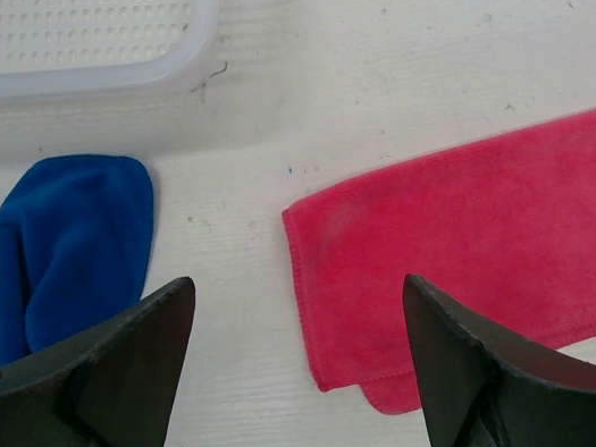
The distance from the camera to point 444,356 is 4.1 in.
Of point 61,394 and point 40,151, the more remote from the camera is point 40,151.
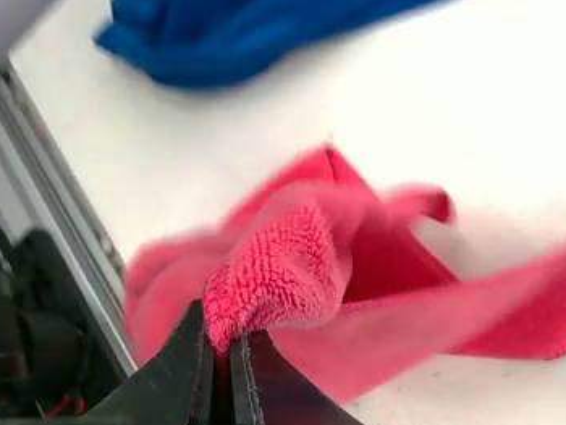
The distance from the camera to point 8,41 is 22.9 in.
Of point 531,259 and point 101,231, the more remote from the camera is point 101,231.
